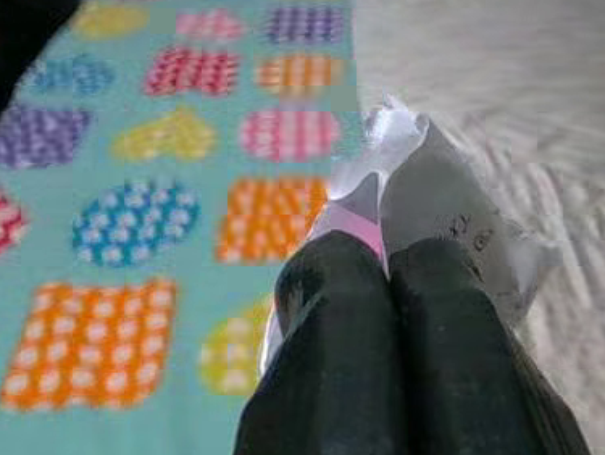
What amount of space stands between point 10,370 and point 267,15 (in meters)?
0.734

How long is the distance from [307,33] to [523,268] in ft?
3.066

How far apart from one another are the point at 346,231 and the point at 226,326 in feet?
1.533

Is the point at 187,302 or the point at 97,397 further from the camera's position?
the point at 187,302

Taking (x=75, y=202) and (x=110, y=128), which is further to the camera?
(x=110, y=128)

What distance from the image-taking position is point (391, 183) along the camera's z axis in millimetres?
106

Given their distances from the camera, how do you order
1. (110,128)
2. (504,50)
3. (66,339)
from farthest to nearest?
(504,50)
(110,128)
(66,339)

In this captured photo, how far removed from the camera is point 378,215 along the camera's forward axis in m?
0.104

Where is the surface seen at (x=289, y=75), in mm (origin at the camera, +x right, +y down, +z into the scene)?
(-18, -209, 914)

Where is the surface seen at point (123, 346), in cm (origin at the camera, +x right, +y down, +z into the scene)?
(-14.5, 9.7, 54.1)

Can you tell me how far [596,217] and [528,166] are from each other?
104 millimetres

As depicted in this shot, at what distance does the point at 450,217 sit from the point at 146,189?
2.061 ft

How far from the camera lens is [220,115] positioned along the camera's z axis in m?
0.835

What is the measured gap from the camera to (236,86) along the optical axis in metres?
0.891

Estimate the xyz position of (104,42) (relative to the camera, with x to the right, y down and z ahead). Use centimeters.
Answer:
(-29.4, -27.3, 99.4)

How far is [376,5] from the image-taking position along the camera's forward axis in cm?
111.2

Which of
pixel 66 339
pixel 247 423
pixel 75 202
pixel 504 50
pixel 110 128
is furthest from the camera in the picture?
pixel 504 50

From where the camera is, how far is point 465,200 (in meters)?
0.122

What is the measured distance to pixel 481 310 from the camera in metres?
0.074

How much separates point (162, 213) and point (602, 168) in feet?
1.576

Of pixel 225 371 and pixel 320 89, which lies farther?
pixel 320 89

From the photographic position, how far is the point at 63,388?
20.08 inches

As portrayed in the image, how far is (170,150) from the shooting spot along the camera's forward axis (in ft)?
2.542
